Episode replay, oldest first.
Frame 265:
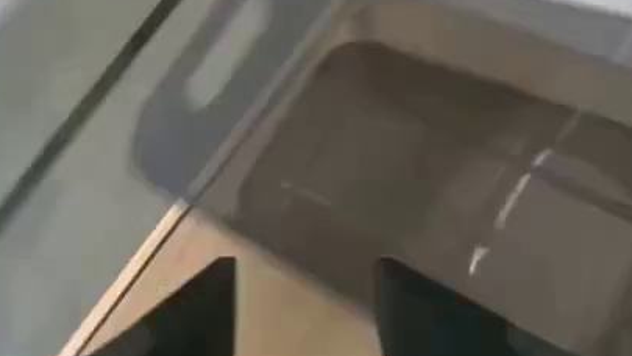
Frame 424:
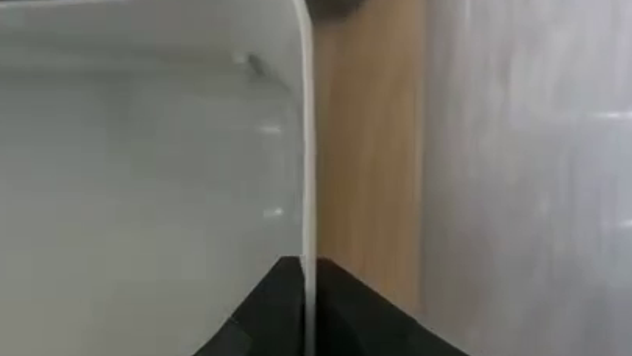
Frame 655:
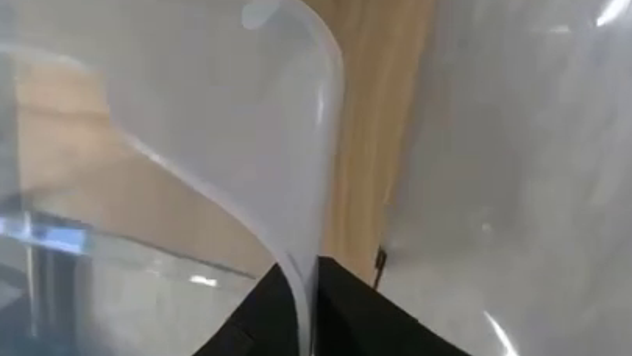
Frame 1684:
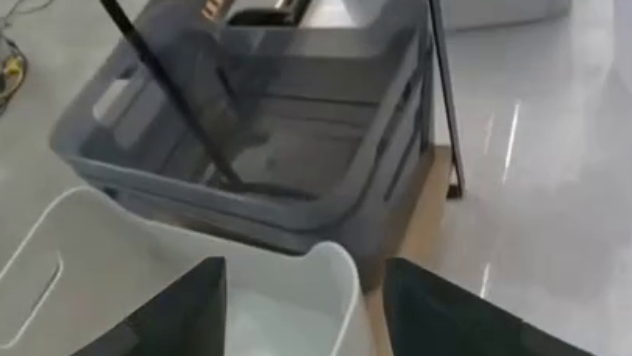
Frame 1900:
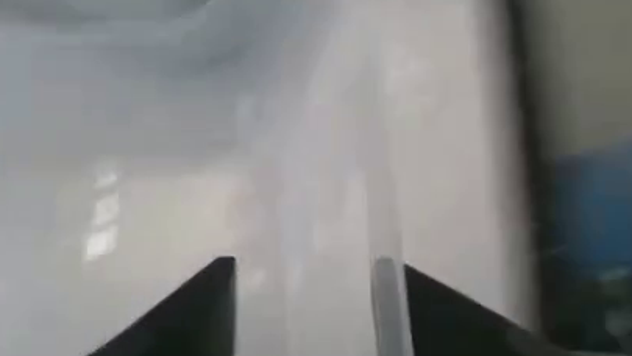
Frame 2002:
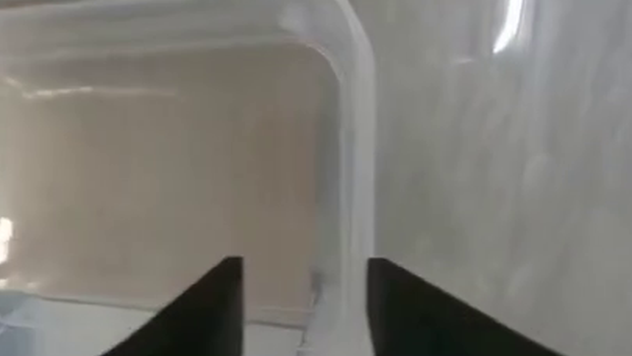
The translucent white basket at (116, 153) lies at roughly 0.27 m from the camera.
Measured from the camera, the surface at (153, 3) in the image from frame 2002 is 0.25 m away.
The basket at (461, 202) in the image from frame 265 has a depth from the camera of 0.27 m.
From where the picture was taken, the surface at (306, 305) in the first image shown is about 0.26 m away.
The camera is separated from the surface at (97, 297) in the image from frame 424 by 0.18 m.
